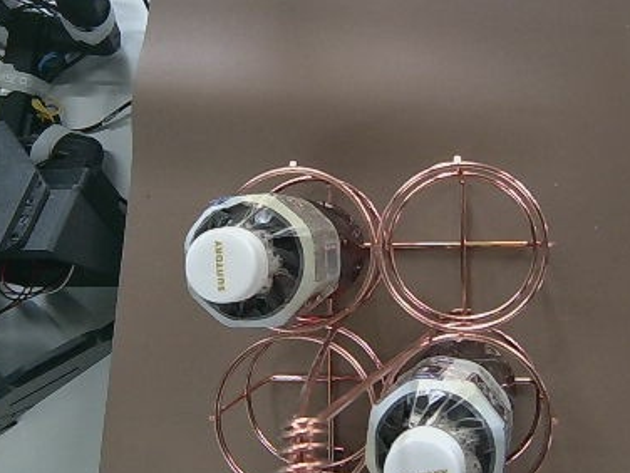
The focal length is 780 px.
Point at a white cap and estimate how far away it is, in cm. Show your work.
Location: (426, 457)
Edges: (384, 471), (464, 471)
Size in pixels = 464 − 384 = 80 px
Actual size ≈ 3.0 cm
Distance from the camera = focal length × actual size ÷ size in pixels = 780 × 3.0 ÷ 80 = 29.2 cm
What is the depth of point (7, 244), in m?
0.502
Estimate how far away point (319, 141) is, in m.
0.522
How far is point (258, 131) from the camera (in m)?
0.526
